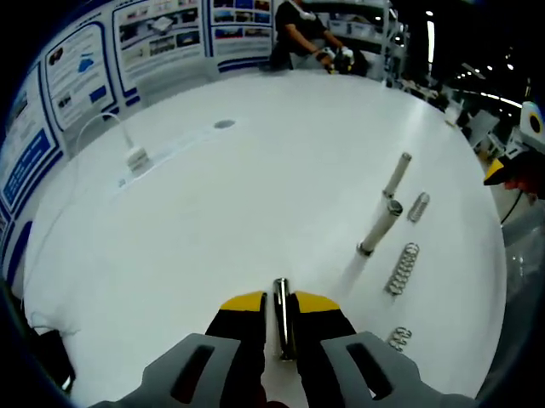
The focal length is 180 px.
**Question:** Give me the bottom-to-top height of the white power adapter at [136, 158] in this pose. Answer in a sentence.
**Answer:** I'd say 4.1cm.

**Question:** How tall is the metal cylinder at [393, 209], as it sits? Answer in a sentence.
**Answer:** Its top is 5.8cm up.

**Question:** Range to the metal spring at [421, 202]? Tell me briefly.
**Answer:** About 16.1cm from the camera.

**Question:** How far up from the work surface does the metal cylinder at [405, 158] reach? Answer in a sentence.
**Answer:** It stands 5.7cm high.

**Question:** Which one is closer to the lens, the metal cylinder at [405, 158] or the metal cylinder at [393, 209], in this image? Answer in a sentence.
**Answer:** The metal cylinder at [393, 209] is closer.

